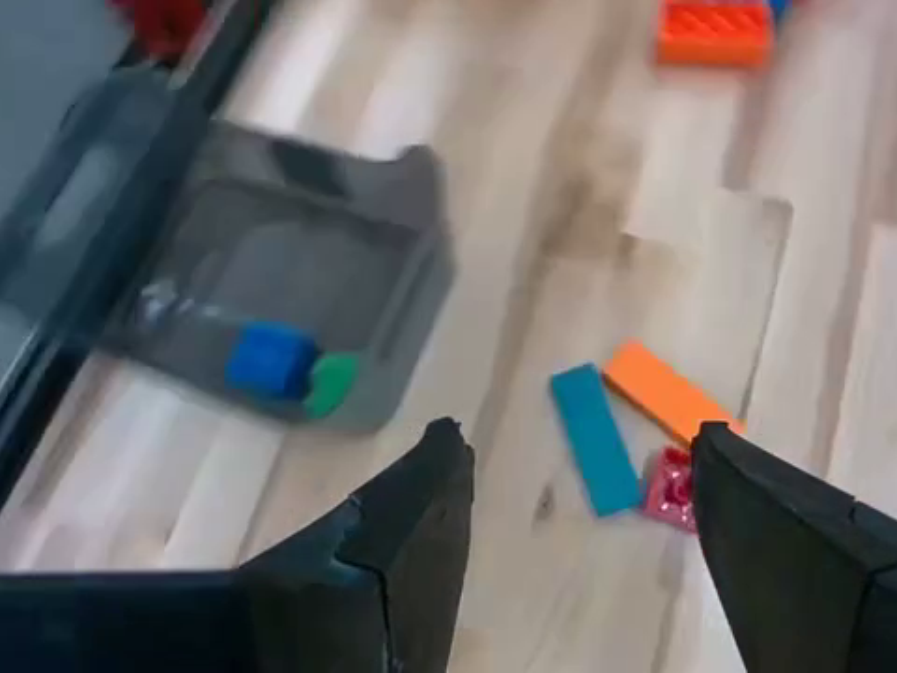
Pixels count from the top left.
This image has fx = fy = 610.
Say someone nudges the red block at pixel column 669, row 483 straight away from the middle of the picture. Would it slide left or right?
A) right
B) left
A
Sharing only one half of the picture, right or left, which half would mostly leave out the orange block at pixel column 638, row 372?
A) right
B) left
B
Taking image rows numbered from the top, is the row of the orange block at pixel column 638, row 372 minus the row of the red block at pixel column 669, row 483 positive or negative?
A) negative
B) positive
A
